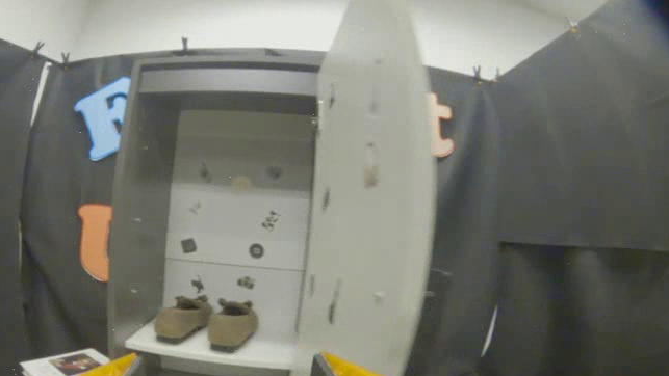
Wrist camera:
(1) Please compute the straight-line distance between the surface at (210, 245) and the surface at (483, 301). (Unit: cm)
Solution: 97.7cm
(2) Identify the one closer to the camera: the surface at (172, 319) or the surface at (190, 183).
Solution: The surface at (172, 319)
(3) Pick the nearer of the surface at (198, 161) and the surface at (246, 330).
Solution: The surface at (246, 330)
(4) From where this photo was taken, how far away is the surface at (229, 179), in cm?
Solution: 82.1cm
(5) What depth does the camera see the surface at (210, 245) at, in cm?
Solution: 78.7cm
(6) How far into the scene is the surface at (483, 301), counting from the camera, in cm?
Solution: 108.1cm
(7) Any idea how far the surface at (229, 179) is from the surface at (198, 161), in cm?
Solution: 10.0cm
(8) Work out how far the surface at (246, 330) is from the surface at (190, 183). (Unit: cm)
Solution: 44.7cm
